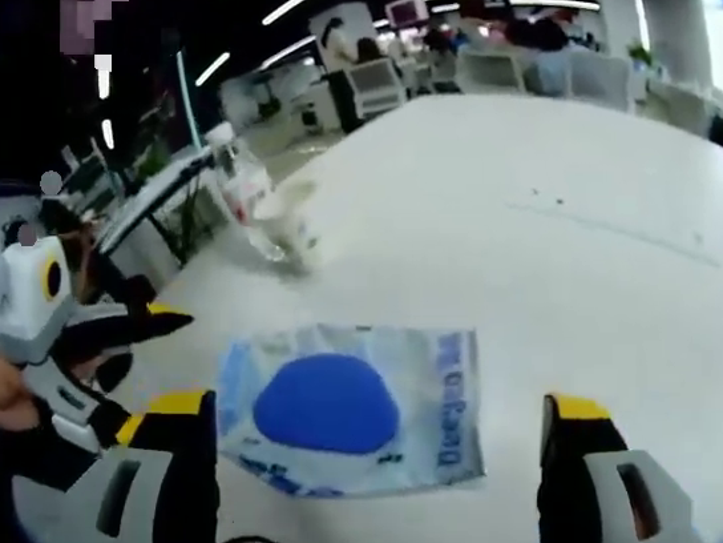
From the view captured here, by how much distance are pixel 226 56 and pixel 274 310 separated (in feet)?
19.808

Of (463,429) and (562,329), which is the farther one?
(562,329)

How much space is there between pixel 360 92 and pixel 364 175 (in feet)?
7.793

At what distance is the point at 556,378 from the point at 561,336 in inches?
1.36

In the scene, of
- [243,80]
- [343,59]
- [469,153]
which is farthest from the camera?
[243,80]

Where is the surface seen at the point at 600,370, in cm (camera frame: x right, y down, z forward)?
(16.0, 6.8, 13.1)

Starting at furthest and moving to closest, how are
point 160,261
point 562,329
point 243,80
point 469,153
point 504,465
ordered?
point 243,80
point 160,261
point 469,153
point 562,329
point 504,465

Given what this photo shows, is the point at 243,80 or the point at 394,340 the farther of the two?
the point at 243,80

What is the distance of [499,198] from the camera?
0.966 ft

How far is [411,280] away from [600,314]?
168 millimetres

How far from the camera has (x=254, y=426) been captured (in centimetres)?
18.4

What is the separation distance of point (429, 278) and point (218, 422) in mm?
224

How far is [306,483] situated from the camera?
5.62 inches

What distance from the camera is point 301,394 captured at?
0.188 m

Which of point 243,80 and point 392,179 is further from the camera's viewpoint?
point 243,80

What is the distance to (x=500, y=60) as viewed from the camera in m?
1.251

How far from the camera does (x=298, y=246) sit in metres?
0.275

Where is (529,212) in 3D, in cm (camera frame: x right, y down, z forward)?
(18.1, -6.5, 26.2)

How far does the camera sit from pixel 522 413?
5.43 inches

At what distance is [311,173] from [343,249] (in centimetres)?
29.0

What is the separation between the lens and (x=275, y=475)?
150 millimetres

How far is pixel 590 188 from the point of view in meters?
0.255

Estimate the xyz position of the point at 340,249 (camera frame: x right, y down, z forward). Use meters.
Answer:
(-0.023, -0.025, 0.318)
